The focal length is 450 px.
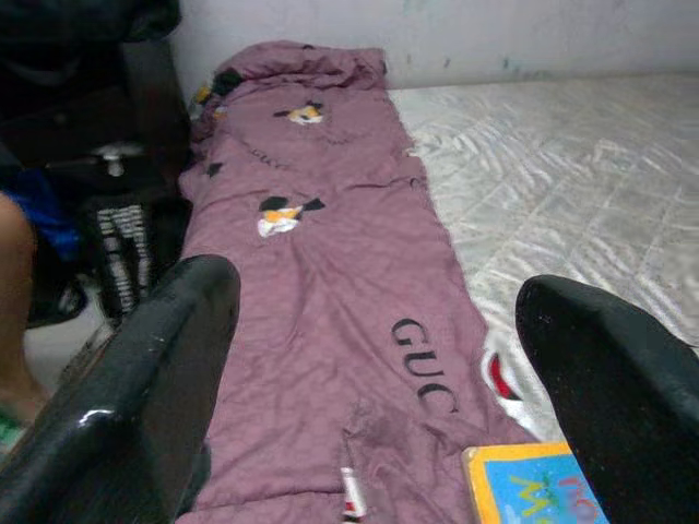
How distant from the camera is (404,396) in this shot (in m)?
0.465

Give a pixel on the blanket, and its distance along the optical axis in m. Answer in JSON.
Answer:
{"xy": [327, 263], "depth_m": 0.645}

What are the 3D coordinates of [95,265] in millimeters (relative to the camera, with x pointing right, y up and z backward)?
(-557, -9, -963)

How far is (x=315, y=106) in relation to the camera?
1095 mm

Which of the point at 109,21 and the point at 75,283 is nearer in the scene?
the point at 109,21

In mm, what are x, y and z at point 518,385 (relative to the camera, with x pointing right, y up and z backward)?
(180, -135, -481)

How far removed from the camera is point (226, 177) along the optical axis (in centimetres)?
84.9

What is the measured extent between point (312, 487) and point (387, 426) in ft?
0.275

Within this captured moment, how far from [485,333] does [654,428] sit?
0.485 metres

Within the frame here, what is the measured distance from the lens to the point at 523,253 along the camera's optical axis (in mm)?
683

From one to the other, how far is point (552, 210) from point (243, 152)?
23.99 inches

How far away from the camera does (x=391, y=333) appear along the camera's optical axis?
535 mm

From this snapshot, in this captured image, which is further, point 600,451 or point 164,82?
point 164,82

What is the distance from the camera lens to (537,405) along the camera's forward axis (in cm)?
46.3

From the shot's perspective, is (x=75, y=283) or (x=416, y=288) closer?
(x=416, y=288)

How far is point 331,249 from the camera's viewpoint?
26.36 inches

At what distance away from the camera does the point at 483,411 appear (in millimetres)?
456

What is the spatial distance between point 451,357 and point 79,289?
1000 mm
